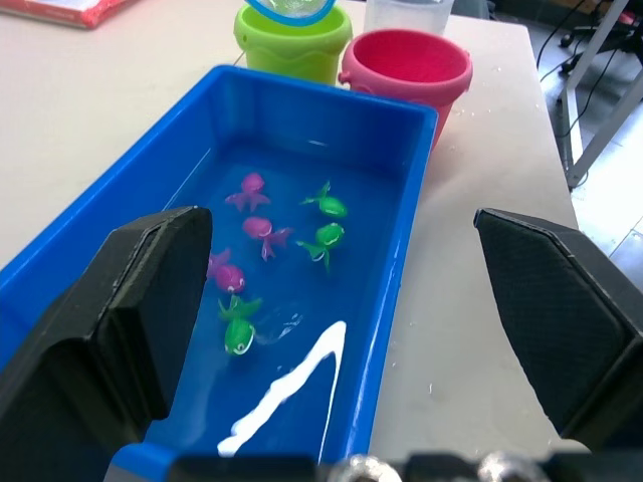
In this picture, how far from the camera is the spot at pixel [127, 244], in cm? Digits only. 6.9
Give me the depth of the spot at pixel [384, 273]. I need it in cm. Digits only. 21.5
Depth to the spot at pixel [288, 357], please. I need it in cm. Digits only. 23.8
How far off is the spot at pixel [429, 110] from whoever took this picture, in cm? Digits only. 31.0
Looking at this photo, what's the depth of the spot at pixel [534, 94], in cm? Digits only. 49.8
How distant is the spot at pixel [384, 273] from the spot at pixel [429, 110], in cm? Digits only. 16.1
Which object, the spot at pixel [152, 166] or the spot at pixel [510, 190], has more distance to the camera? spot at pixel [510, 190]
